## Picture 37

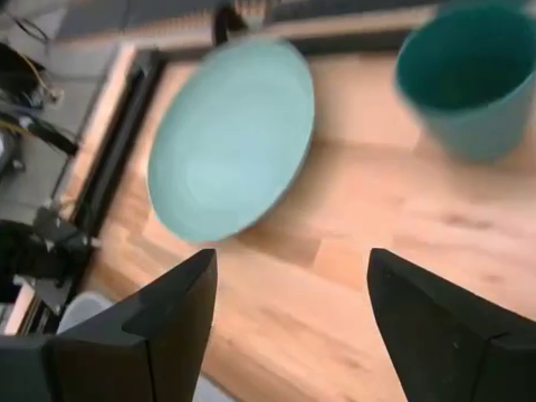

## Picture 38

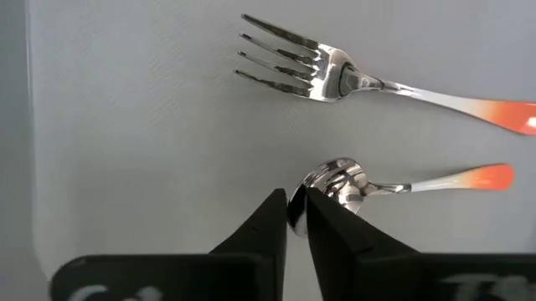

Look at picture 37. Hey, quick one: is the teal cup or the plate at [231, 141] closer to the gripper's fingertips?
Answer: the teal cup
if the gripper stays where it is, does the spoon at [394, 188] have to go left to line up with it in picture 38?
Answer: yes
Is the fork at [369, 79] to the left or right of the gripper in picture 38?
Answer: right
